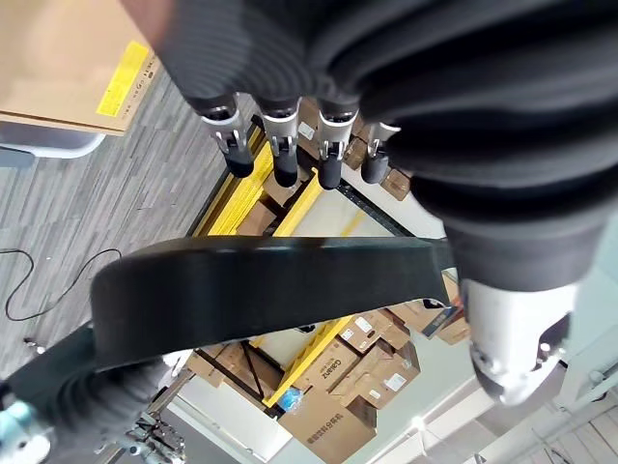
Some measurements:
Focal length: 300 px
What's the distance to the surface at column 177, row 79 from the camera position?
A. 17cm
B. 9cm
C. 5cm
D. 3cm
B. 9cm
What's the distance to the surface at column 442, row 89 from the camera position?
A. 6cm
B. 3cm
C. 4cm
A. 6cm
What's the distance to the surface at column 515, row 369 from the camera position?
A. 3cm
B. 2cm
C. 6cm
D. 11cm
D. 11cm
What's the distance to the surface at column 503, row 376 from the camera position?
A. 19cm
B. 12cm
B. 12cm
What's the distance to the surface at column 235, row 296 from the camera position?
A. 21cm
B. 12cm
B. 12cm
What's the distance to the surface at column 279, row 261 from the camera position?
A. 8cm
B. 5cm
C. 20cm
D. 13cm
D. 13cm
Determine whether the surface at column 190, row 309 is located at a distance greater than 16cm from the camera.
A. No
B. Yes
A. No
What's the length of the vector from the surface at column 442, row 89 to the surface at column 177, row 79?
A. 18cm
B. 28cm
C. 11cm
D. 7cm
D. 7cm
